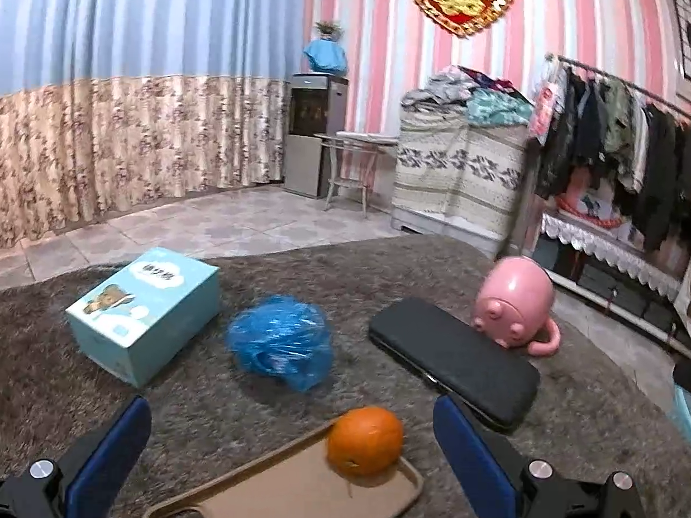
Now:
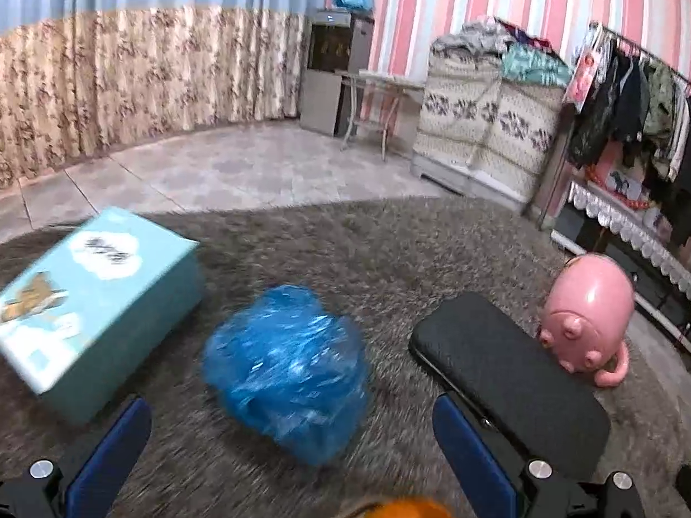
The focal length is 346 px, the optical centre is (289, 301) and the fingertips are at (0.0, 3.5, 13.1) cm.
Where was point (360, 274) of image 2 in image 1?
[329, 291]
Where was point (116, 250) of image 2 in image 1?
[164, 271]
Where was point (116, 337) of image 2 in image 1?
[170, 321]
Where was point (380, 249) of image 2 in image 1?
[344, 275]
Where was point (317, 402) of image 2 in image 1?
[301, 348]
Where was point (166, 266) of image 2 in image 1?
[201, 280]
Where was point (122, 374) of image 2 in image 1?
[172, 350]
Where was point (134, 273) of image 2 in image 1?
[180, 284]
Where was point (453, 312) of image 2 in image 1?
[398, 309]
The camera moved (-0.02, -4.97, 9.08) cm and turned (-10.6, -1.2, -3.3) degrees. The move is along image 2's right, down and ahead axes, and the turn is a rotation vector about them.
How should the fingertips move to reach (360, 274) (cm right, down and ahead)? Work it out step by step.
In image 1: (329, 291)
Lens distortion: small
Corrected for the turn = (329, 291) rotated by (10.6, 1.2, 3.3) degrees = (340, 228)
Shift in y = 228 - 274 = -46 px
Pixels from centre = 228 - 301 = -73 px
Depth = (focal length × move down - pixels from centre × move ahead) / shift = (346 × (-4.97) - (-73) × 9.08) / (-46) = (-1719.62 - (-662.84)) / (-46) = -1056.78 / (-46) = 23.0 cm
Right of the camera = (x - centre x) × depth / focal length = (360 - 289) × 23.0 / 346 = 4.7 cm
Down from the camera = (y - centre y) × depth / focal length = (274 - 301) × 23.0 / 346 = -1.8 cm
Offset = (right, down, depth) - fingertips = (4.7, -1.8, 23.0) - (0.0, 3.5, 13.1) = (4.7, -5.3, 9.9) cm
Between the fingers? no
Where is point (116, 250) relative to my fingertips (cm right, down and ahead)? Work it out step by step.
In image 1: (164, 271)
Lens distortion: too large to triangulate
Depth ≈ 16.2 cm
Right of the camera ≈ -9.0 cm
Down from the camera ≈ -2.7 cm
Offset = (right, down, depth) - fingertips = (-9.0, -2.7, 16.2) - (0.0, 3.5, 13.1) = (-9.0, -6.2, 3.1) cm
Between the fingers? no
